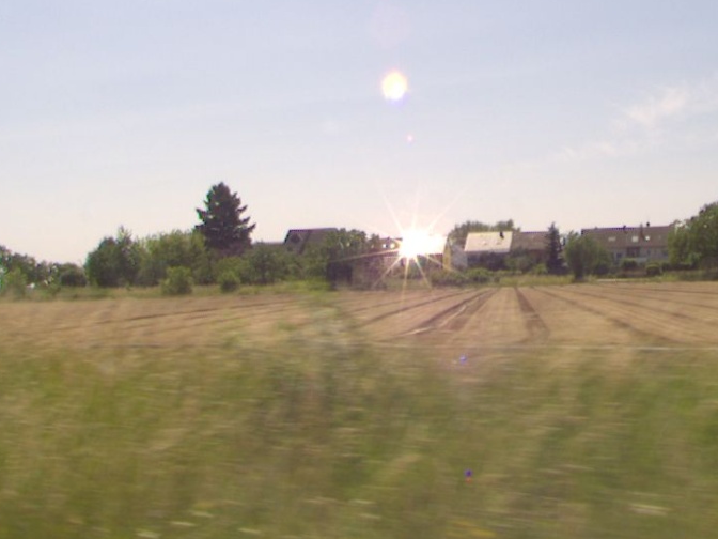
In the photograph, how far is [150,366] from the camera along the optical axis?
8739 mm

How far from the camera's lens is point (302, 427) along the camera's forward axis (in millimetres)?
6238

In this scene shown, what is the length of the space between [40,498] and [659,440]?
3.57 m

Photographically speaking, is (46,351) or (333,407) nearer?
(333,407)

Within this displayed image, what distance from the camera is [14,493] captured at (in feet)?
20.4

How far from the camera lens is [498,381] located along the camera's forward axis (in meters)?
6.54

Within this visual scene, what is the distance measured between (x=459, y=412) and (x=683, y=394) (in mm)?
1414

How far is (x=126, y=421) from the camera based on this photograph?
6762 mm

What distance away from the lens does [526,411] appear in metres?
6.25

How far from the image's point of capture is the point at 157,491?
20.7ft

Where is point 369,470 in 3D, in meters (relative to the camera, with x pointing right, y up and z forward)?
(0.07, -1.13, 6.11)

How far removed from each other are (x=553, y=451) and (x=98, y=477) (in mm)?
2709

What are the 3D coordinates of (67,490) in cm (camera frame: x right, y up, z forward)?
(-171, -126, 634)

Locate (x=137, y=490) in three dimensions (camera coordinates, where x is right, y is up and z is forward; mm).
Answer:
(-1243, -1207, 6016)

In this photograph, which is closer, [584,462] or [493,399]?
[584,462]

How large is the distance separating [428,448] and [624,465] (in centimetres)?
130

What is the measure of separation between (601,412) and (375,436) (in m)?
1.44

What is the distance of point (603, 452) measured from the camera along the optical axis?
5.43 meters

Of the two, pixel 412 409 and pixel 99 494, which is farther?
pixel 412 409

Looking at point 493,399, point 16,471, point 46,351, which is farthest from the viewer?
point 46,351

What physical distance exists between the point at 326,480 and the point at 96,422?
189cm

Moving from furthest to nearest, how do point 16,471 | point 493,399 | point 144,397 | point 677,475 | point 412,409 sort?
point 144,397 → point 412,409 → point 493,399 → point 16,471 → point 677,475

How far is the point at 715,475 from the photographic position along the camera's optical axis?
18.3ft
